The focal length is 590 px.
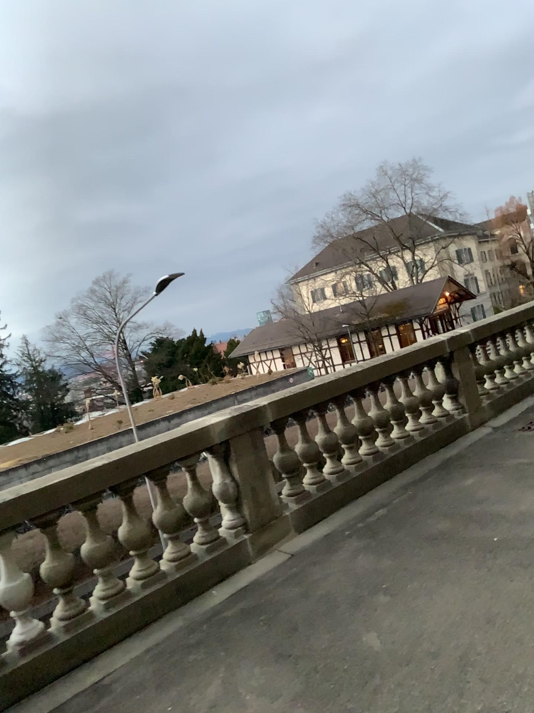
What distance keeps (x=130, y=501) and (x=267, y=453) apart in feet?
4.00

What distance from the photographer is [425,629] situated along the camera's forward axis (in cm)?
278

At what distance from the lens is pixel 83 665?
10.9 ft

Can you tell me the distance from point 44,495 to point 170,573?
1015mm

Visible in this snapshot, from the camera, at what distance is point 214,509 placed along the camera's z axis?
424cm

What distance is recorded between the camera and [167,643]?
11.0ft

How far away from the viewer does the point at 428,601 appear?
3.02 m

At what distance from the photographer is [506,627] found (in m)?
2.63

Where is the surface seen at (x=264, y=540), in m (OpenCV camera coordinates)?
(-0.01, 1.43, 4.40)

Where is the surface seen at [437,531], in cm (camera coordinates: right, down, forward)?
(112, 120, 387)

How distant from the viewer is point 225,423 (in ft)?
14.1

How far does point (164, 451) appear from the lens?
400 centimetres

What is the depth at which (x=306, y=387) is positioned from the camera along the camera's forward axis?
4.91 m

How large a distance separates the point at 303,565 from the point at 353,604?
77 cm

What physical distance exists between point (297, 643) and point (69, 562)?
145 cm

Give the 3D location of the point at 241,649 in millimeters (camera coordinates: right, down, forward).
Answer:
(-123, 1561, 3066)
